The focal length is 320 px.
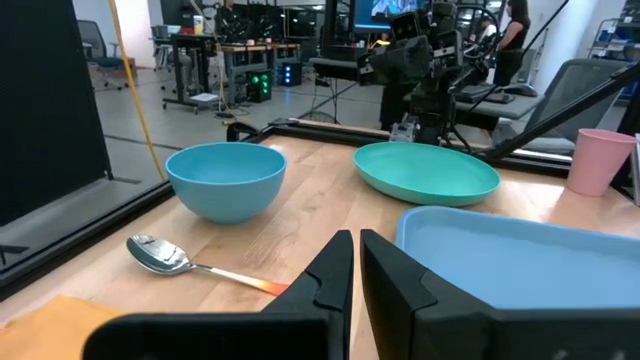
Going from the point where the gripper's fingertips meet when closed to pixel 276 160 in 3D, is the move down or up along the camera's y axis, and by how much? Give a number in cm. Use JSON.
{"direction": "up", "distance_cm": 5.2}

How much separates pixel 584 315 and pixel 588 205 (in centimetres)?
70.4

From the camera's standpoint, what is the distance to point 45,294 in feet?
0.971

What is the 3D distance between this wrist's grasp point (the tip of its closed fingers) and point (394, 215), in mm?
393

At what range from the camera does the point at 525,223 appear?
44.8 centimetres

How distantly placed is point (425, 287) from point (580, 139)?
0.727m

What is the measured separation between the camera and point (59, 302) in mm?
277

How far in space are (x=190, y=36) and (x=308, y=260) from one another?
4417 mm

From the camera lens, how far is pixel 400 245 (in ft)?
1.244

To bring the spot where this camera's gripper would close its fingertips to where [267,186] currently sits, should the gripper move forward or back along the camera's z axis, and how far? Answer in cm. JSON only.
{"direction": "forward", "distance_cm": 28.1}

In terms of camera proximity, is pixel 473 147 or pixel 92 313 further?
pixel 473 147

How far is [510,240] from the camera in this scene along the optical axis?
444 millimetres

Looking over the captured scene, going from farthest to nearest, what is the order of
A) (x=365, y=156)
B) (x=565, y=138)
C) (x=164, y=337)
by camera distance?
(x=565, y=138), (x=365, y=156), (x=164, y=337)

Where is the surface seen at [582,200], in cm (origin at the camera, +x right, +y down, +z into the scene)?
(48.5, 3.2, 59.8)

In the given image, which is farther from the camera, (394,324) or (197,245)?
(197,245)

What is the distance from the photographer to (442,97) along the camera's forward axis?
0.662 meters

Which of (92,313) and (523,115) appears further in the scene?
(523,115)

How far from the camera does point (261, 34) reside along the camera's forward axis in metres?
4.295

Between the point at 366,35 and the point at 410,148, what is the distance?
35.75 inches

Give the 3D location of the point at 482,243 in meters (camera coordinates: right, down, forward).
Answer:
(0.214, 0.081, 0.431)

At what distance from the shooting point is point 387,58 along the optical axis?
52.0 centimetres

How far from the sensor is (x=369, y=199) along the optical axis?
21.00 inches

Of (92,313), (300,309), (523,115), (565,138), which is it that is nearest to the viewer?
(300,309)

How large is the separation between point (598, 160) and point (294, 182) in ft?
1.835

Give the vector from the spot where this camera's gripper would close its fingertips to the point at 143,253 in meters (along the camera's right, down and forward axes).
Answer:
(-0.196, 0.054, 0.224)

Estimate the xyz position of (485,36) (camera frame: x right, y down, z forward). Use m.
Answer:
(0.382, -0.344, 0.752)

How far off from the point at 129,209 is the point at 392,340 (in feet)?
1.406
